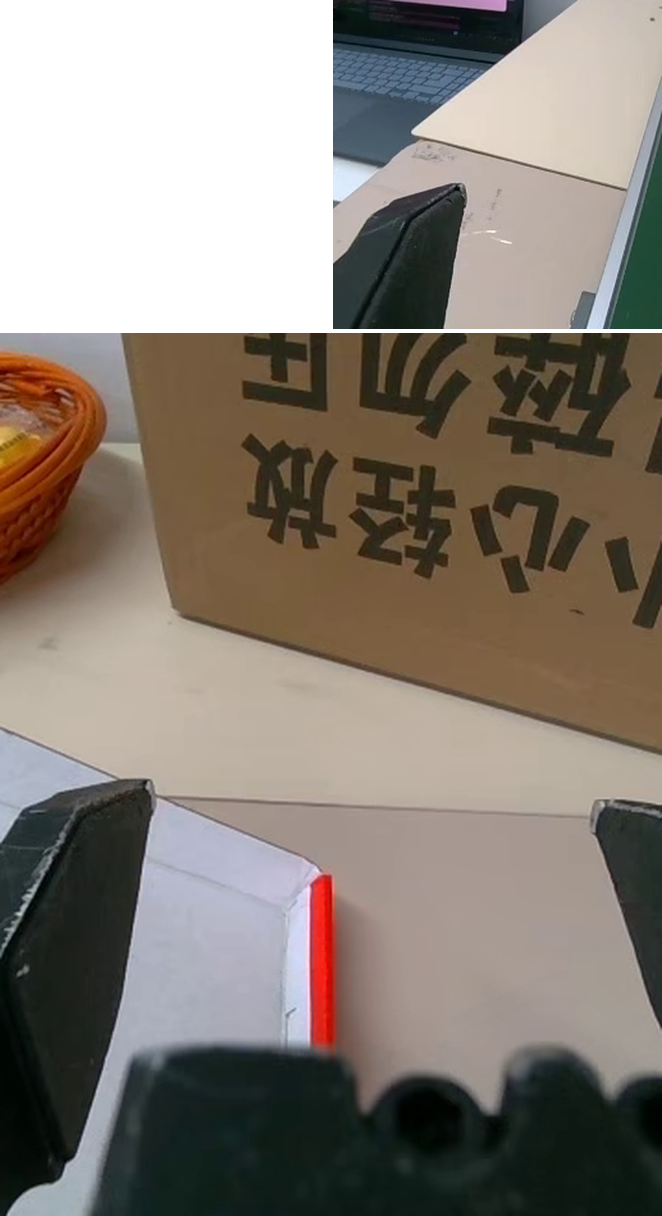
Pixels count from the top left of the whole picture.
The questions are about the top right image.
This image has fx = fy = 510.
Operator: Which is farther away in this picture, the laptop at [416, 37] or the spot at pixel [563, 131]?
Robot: The laptop at [416, 37], by depth.
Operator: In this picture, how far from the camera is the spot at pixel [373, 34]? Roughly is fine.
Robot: Depth: 76 cm.
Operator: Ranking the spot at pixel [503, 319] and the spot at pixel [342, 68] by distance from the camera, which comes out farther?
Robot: The farther one is the spot at pixel [342, 68].
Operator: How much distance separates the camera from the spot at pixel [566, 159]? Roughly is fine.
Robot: Looks like 35 cm.
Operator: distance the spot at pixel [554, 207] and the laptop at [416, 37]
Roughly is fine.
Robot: Looks like 48 cm.
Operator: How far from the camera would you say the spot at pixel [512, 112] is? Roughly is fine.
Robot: Depth: 41 cm.
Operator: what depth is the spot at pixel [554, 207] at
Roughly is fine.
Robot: The spot at pixel [554, 207] sits about 31 cm away.
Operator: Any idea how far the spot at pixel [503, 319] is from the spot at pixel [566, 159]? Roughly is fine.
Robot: roughly 14 cm
